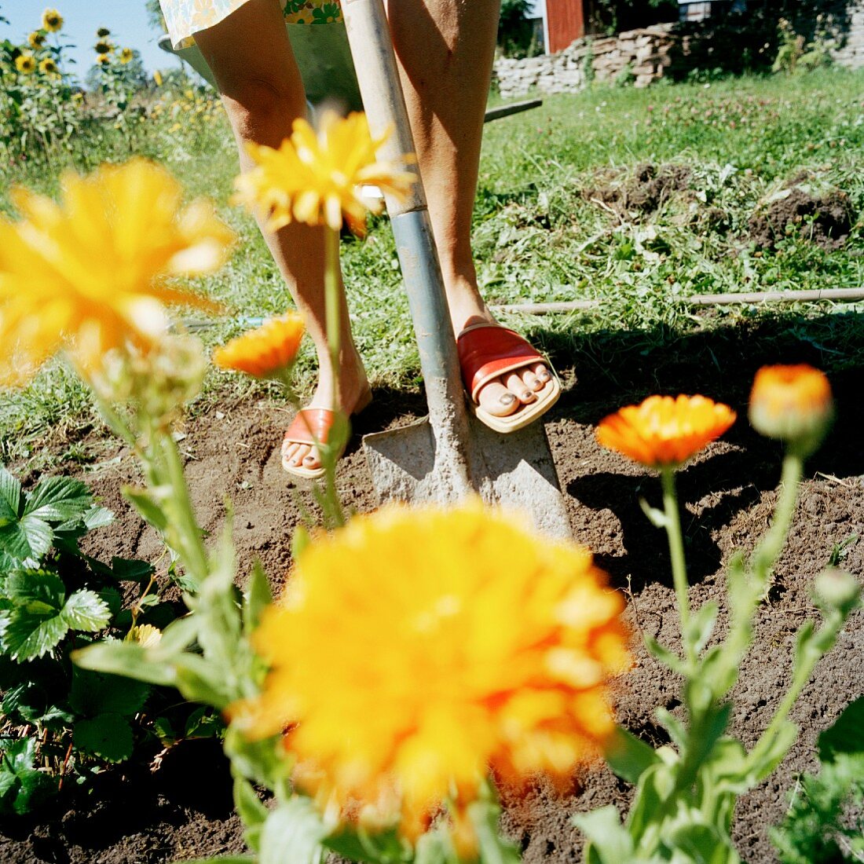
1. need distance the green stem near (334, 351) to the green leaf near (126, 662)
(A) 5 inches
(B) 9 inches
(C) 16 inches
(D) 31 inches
A
